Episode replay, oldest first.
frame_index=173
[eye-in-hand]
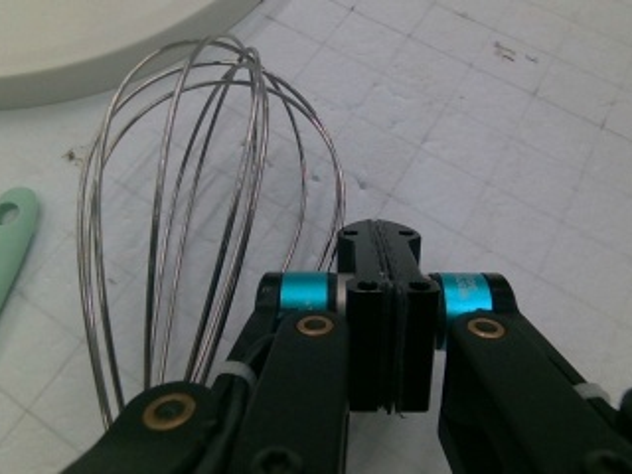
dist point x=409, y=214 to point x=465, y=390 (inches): 2.7
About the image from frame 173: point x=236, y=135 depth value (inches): 5.3
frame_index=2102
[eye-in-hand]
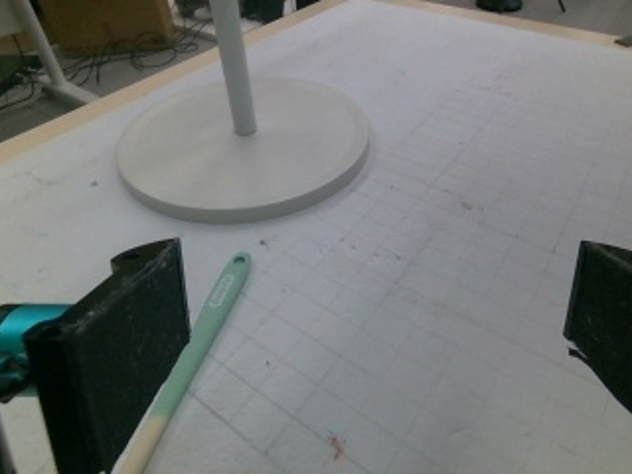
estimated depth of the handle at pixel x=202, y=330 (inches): 9.2
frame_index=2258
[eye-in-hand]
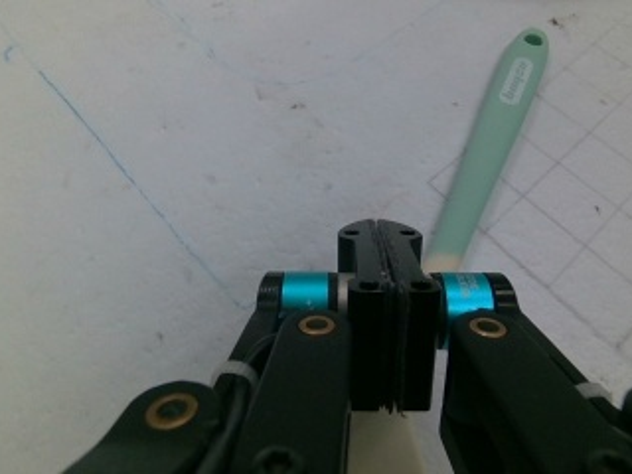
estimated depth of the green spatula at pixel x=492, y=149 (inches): 5.4
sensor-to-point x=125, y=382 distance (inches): 4.5
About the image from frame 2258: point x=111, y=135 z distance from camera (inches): 5.9
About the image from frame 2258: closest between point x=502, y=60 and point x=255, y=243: point x=255, y=243
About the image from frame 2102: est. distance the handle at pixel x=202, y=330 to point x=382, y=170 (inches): 7.3
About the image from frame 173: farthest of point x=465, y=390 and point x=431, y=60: point x=431, y=60
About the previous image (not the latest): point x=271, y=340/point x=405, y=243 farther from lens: point x=405, y=243
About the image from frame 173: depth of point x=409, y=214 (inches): 4.9
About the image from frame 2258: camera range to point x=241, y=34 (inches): 6.7
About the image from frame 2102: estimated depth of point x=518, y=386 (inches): 8.1
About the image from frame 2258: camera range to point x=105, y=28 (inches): 6.9
